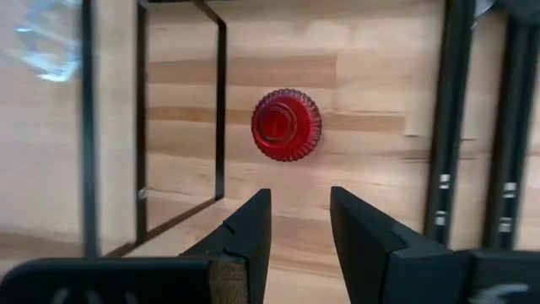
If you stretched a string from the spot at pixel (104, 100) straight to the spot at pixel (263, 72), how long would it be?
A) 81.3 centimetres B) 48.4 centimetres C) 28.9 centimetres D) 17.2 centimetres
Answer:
D) 17.2 centimetres
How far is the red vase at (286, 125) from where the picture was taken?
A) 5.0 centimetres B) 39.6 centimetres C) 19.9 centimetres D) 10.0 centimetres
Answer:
C) 19.9 centimetres
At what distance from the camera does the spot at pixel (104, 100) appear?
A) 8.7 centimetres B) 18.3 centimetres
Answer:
B) 18.3 centimetres
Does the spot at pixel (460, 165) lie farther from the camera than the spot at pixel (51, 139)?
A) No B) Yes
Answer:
B) Yes
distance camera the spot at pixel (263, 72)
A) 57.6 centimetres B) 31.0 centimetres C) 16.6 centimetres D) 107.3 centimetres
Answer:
B) 31.0 centimetres
